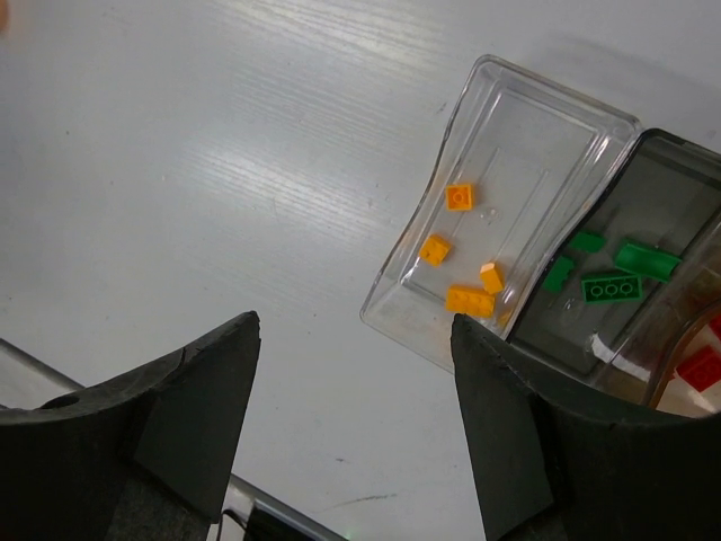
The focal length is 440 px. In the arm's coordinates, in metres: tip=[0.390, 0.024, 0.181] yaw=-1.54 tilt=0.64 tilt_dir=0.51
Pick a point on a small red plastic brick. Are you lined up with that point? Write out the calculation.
Small red plastic brick: at (700, 371)
Going straight down, the gripper lands at: (445, 223)
Offset right in the image ≈ 0.160 m
Offset up in the image ≈ -0.078 m
Image right, in the arm's axes = (cos(yaw), sin(yaw)) = (cos(-1.54), sin(-1.54)) = (0.031, -1.000)
Image up, in the arm's axes = (-sin(yaw), cos(yaw)) = (1.000, 0.031)
Move = offset right * image right + offset up * image up = 0.160 * (0.031, -1.000) + (-0.078) * (1.000, 0.031) = (-0.073, -0.162) m
New position = tip + move = (0.390, 0.024) + (-0.073, -0.162) = (0.317, -0.138) m
Length of the move = sqrt((-0.073)^2 + (-0.162)^2) = 0.178 m
Lined up (within 0.02 m)? 0.178 >= 0.02, so no
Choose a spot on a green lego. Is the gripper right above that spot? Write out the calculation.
Green lego: at (612, 286)
Going straight down, the gripper lands at: (445, 223)
Offset right in the image ≈ 0.105 m
Offset up in the image ≈ -0.030 m
Image right, in the arm's axes = (cos(yaw), sin(yaw)) = (cos(-1.54), sin(-1.54)) = (0.031, -1.000)
Image up, in the arm's axes = (-sin(yaw), cos(yaw)) = (1.000, 0.031)
Move = offset right * image right + offset up * image up = 0.105 * (0.031, -1.000) + (-0.030) * (1.000, 0.031) = (-0.027, -0.106) m
New position = tip + move = (0.390, 0.024) + (-0.027, -0.106) = (0.363, -0.082) m
Length of the move = sqrt((-0.027)^2 + (-0.106)^2) = 0.109 m
Lined up (within 0.02 m)? 0.109 >= 0.02, so no
